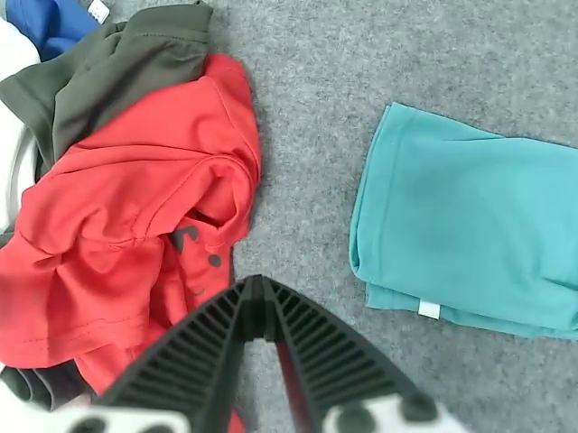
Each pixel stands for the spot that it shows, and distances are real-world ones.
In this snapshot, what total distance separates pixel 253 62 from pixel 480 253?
224 millimetres

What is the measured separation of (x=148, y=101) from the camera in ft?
0.88

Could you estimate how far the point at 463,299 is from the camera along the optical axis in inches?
10.93

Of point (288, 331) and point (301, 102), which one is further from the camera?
point (301, 102)

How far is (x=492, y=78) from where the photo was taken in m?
0.32

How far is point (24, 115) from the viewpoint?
0.28m

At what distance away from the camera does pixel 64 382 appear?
260 mm

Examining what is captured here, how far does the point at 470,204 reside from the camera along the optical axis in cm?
30.1

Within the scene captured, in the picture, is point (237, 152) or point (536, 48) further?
point (536, 48)

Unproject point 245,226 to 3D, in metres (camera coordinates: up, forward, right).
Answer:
(-0.007, 0.282, -0.029)

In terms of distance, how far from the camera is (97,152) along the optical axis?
250 millimetres

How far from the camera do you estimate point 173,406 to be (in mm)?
79

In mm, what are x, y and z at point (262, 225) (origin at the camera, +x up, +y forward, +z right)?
(-6, 303, -19)

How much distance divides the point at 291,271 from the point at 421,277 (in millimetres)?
91

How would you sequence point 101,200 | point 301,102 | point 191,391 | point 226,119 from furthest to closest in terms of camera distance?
1. point 301,102
2. point 226,119
3. point 101,200
4. point 191,391

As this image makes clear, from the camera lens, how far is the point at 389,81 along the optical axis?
31.7 cm

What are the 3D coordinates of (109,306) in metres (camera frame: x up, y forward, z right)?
(-0.052, 0.240, -0.104)

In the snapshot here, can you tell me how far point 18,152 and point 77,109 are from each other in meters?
0.06

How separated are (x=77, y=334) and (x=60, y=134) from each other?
0.13 metres

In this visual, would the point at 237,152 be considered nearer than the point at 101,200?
No

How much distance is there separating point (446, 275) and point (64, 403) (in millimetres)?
265

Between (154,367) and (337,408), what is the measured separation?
41mm

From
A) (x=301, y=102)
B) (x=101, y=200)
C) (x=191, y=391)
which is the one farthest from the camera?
(x=301, y=102)
